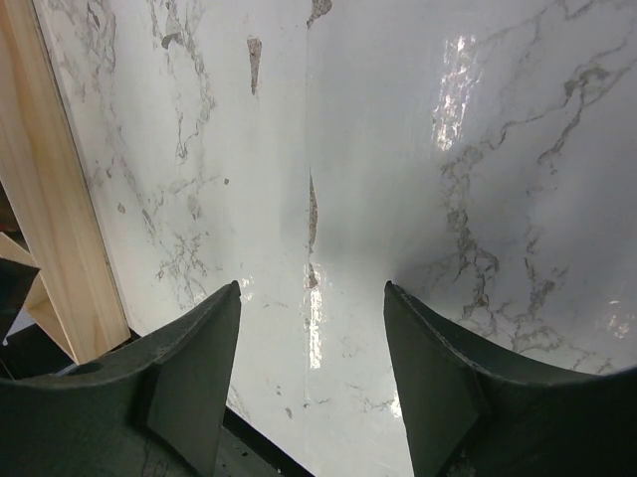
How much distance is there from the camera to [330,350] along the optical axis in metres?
0.190

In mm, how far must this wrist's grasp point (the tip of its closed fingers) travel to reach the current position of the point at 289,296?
47

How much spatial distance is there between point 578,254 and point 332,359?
0.120 m

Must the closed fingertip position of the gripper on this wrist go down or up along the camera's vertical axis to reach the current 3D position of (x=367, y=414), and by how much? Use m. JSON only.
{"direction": "down", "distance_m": 0.066}

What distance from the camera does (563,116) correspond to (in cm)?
9.6

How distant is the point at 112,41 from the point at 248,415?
25.2 centimetres

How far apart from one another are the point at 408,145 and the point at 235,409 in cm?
24.7

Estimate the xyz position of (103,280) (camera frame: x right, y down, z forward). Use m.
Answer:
(-0.184, 0.036, 0.333)

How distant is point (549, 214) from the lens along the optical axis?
10.6 cm

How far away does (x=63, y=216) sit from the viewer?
290 mm

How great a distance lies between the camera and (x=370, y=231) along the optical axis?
0.481ft

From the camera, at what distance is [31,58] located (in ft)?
0.804

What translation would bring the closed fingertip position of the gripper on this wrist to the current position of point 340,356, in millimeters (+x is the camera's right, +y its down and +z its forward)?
(14, 36, 39)

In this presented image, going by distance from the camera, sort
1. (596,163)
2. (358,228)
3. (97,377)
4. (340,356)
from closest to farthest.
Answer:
(97,377) → (596,163) → (358,228) → (340,356)

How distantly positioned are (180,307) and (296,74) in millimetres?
199

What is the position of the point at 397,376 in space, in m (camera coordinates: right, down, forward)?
(0.027, 0.046, 0.129)

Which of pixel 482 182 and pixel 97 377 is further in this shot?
pixel 482 182

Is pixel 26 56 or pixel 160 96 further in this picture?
pixel 26 56

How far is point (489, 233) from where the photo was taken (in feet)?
0.391

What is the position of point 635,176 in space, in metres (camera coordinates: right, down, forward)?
(0.076, -0.015, 0.092)

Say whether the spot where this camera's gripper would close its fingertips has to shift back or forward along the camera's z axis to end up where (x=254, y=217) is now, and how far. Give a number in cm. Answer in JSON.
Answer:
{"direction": "forward", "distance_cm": 3.7}

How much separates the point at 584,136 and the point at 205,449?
0.414ft

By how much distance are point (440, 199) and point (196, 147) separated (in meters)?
0.125

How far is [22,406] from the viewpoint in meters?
0.044

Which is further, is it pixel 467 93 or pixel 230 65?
pixel 230 65

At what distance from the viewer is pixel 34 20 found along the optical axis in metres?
0.241

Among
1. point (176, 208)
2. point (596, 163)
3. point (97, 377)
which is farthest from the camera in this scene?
point (176, 208)
